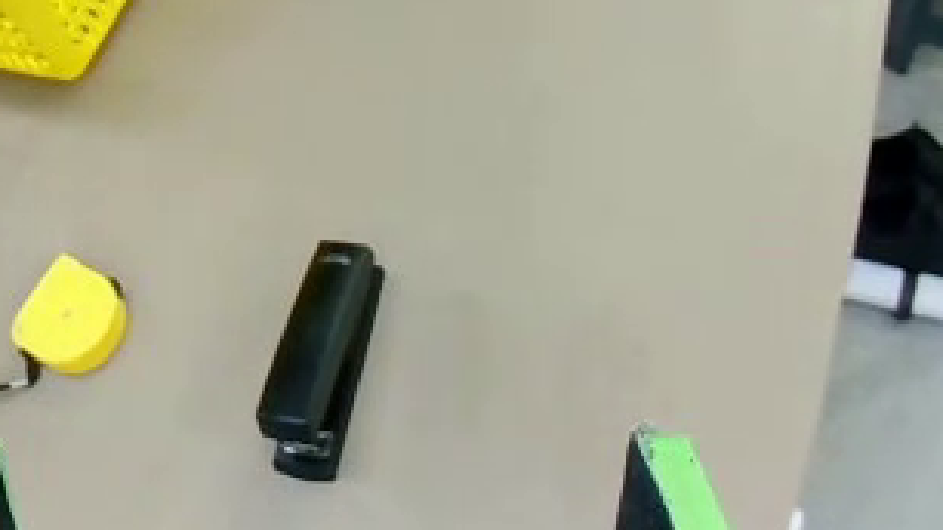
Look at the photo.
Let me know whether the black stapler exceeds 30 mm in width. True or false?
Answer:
true
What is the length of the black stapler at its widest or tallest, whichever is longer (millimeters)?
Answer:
~117 mm
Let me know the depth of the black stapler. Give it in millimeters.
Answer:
~528 mm
